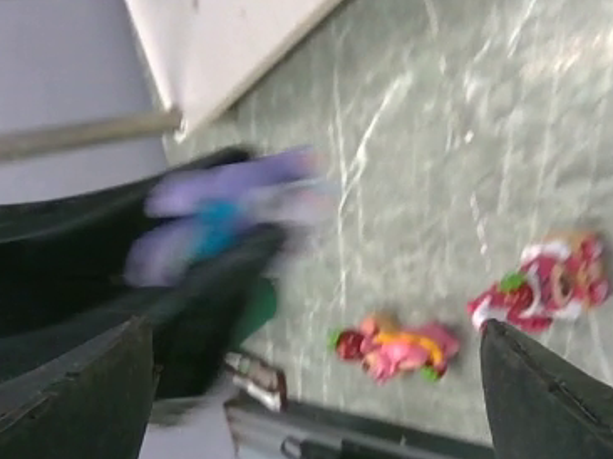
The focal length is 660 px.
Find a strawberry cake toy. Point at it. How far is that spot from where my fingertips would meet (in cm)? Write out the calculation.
Where the fingertips would meet: at (315, 336), depth ≈ 14.9 cm
Strawberry cake toy: at (558, 282), depth ≈ 40.3 cm
Ahead = object depth - fingertip depth = 40.3 - 14.9 = 25.4 cm
Right of the fingertips ≈ 14.0 cm
Down from the fingertips ≈ -0.1 cm
Total distance = sqrt(ahead^2 + right^2 + down^2) = sqrt(25.4^2 + 14.0^2 + (-0.1)^2) = 29.0 cm
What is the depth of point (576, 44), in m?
0.398
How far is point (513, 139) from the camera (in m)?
0.452
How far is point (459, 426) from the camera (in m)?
0.578
